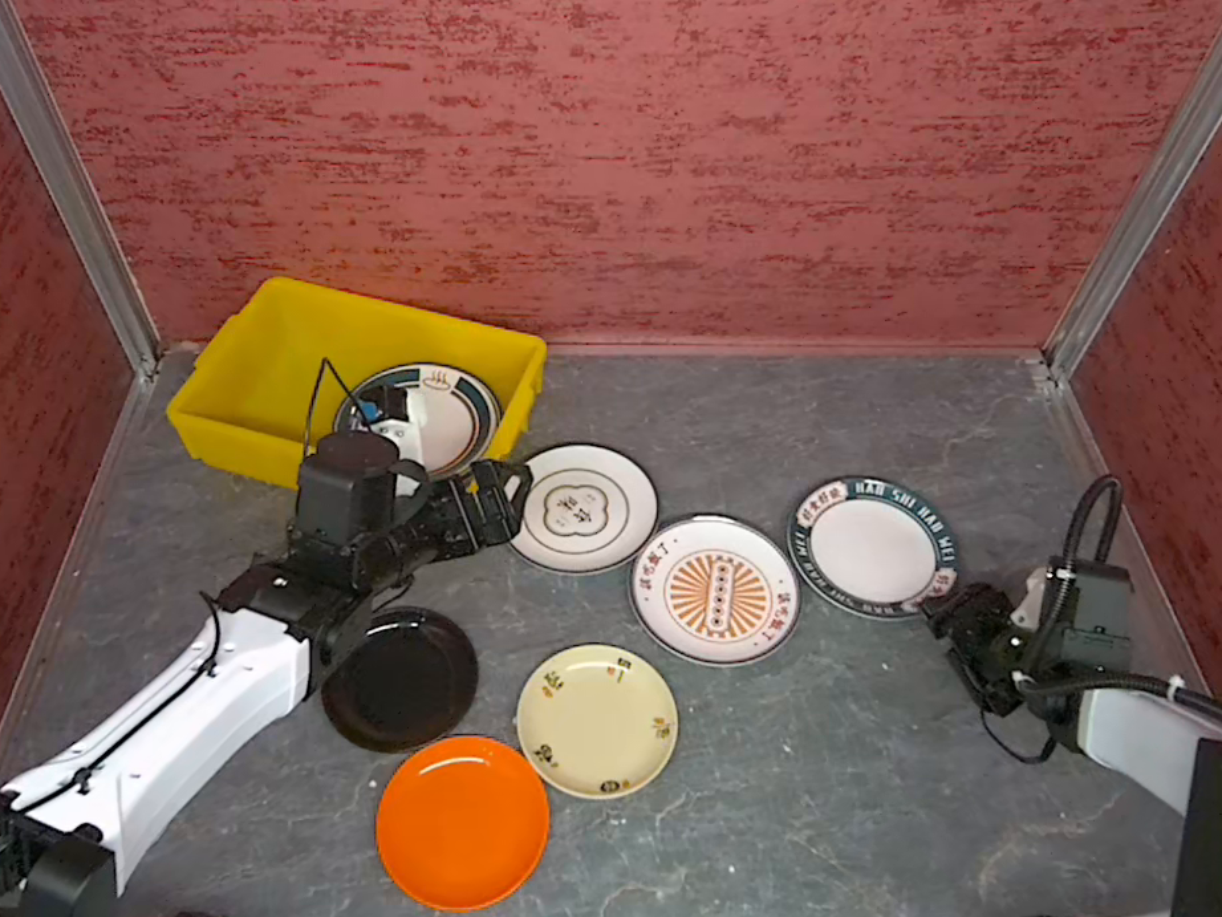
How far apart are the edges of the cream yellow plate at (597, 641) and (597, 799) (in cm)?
14.9
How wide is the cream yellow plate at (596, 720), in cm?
15.8
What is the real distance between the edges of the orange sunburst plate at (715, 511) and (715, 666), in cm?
18.2
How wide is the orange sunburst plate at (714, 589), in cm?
17.9
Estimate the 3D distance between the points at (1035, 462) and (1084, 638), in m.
0.457
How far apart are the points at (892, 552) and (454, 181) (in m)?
0.644
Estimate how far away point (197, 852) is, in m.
0.845
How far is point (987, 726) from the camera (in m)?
0.807
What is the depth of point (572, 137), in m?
1.037
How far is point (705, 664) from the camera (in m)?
0.961
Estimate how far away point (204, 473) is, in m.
1.120
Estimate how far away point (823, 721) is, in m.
0.933
